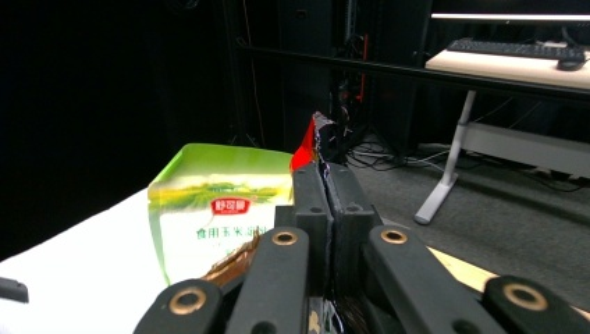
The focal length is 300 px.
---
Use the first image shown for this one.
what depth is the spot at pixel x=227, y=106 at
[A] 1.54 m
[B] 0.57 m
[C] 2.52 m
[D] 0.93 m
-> A
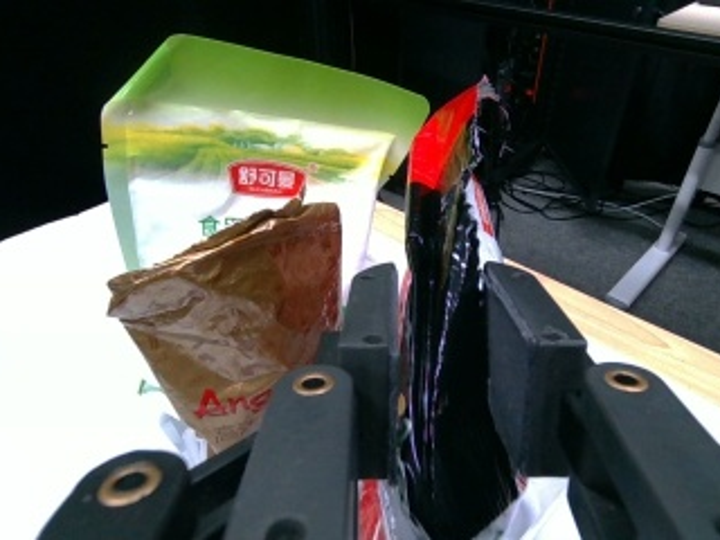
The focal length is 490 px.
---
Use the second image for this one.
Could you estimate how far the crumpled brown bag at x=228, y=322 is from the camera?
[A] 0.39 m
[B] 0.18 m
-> B
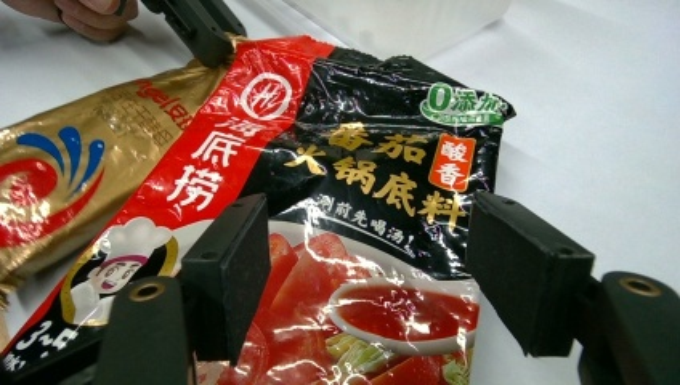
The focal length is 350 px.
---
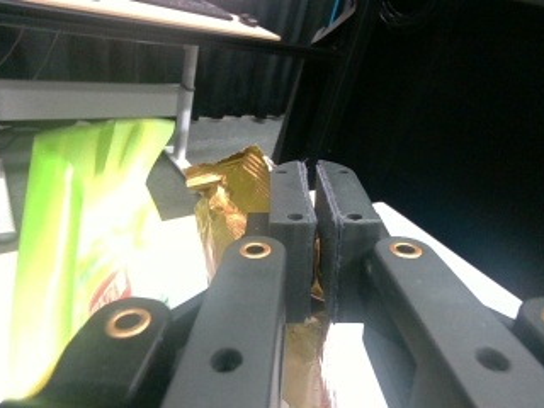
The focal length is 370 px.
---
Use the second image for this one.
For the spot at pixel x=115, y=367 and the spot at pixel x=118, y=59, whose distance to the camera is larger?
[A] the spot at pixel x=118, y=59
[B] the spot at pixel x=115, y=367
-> A
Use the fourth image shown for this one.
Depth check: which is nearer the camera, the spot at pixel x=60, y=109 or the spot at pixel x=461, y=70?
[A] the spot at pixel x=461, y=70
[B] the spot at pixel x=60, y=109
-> A
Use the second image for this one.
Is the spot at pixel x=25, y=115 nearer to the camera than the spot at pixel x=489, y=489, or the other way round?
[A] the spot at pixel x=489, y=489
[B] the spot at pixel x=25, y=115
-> A
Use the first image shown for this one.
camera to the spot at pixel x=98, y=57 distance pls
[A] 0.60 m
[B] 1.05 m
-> B
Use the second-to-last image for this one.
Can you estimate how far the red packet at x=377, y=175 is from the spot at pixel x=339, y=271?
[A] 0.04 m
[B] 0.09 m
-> A
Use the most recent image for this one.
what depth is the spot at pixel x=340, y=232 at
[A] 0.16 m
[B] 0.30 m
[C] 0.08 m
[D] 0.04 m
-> C
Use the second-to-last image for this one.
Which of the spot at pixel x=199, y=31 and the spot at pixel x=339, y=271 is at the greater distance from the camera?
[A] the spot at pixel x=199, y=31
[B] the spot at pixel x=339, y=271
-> A
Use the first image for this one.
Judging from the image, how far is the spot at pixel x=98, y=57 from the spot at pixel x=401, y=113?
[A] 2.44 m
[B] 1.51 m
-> B
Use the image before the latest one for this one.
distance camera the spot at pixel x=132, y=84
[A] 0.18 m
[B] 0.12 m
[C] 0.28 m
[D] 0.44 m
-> A
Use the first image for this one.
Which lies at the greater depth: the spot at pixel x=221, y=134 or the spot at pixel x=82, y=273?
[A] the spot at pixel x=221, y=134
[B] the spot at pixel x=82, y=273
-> A
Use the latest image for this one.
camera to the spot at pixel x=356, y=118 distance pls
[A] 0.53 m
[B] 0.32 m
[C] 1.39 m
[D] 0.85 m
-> C
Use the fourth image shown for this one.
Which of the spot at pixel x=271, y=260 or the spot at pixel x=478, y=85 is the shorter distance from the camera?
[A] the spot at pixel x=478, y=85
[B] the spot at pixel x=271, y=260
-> B
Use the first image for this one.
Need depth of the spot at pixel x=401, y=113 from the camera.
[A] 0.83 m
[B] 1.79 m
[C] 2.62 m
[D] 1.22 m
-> B
